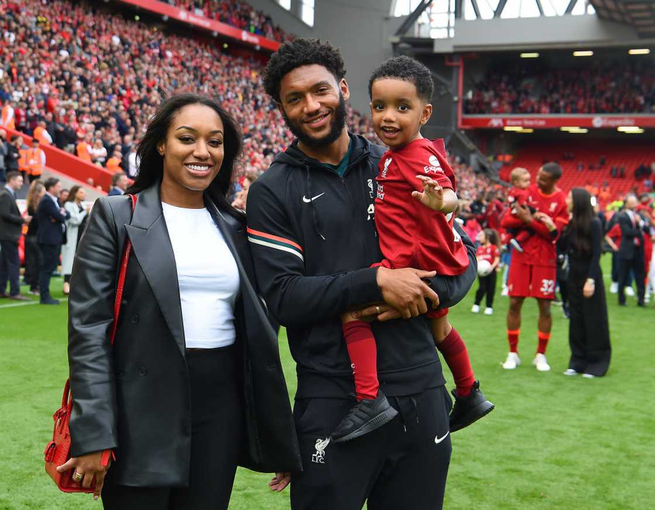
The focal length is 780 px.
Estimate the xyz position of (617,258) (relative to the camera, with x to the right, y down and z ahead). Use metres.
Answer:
(5.28, 0.06, 14.24)

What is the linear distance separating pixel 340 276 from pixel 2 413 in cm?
449

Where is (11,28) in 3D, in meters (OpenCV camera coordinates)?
(-8.44, -6.03, 20.84)

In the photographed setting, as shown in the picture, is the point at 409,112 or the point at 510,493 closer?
the point at 409,112

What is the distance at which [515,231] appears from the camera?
793 centimetres

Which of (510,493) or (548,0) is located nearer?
(510,493)

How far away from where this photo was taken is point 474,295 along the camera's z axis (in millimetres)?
15062

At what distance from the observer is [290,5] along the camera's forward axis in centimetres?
4262

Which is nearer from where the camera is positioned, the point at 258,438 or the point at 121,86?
the point at 258,438

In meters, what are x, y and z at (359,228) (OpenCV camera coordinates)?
(0.11, -0.09, 2.55)

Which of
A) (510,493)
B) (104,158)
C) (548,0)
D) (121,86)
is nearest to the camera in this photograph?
(510,493)

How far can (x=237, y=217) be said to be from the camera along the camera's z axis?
2730mm

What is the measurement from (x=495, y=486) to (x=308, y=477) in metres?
2.70

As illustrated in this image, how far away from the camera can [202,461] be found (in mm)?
2506

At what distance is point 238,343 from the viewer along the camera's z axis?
2615 mm

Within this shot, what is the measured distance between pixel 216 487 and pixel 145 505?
24cm

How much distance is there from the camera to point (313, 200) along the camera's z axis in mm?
2488

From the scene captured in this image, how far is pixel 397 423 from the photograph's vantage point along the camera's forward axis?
8.16ft

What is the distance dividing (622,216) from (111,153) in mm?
12319

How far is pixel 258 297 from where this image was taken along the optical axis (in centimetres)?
261

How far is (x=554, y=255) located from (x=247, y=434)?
5797mm

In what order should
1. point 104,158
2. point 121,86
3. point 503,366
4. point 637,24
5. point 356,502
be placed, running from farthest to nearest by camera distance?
point 637,24
point 121,86
point 104,158
point 503,366
point 356,502

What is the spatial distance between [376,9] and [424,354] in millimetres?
41747
